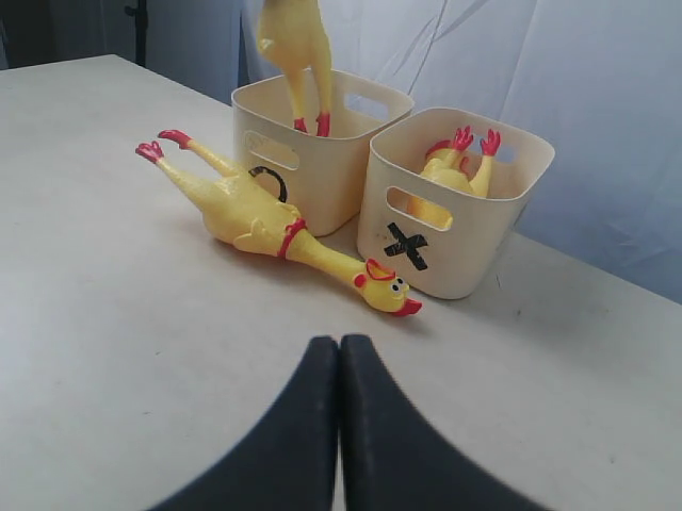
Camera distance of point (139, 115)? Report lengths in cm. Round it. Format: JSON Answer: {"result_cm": 88}
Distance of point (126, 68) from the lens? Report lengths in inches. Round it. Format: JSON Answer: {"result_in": 42}
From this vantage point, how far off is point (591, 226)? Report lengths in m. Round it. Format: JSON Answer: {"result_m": 0.83}
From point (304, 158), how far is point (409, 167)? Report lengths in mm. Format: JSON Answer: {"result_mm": 193}
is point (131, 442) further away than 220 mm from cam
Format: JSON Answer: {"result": true}
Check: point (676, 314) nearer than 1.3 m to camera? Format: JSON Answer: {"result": true}
